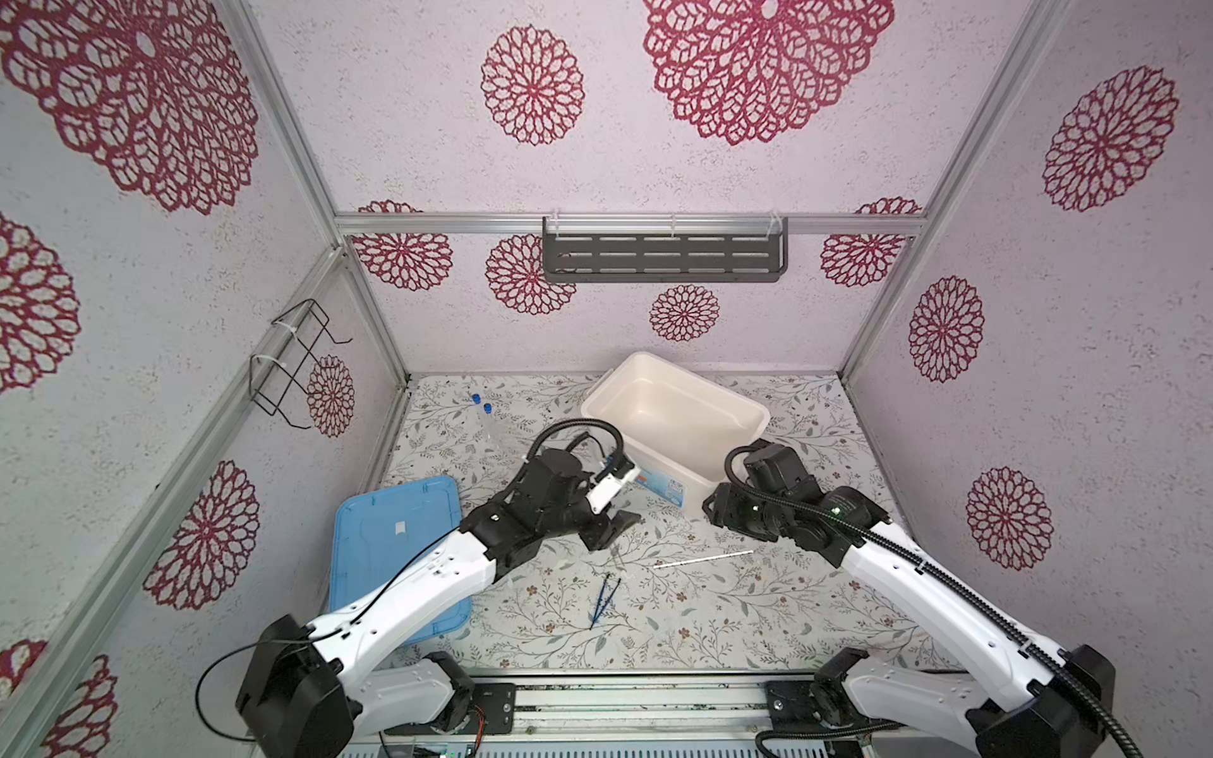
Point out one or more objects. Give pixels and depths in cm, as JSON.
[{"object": "blue tweezers", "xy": [599, 607], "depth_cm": 85.7}]
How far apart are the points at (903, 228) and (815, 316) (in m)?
0.254
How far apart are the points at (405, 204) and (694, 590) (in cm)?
93.9
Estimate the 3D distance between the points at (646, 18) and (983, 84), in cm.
57.1
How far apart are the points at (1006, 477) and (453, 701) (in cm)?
94.9
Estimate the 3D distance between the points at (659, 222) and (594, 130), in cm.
20.2
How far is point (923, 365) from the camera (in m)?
1.004
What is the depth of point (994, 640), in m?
0.423
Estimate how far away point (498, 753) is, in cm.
72.1
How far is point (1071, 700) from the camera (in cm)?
38.5
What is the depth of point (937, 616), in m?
0.454
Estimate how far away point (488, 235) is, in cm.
98.7
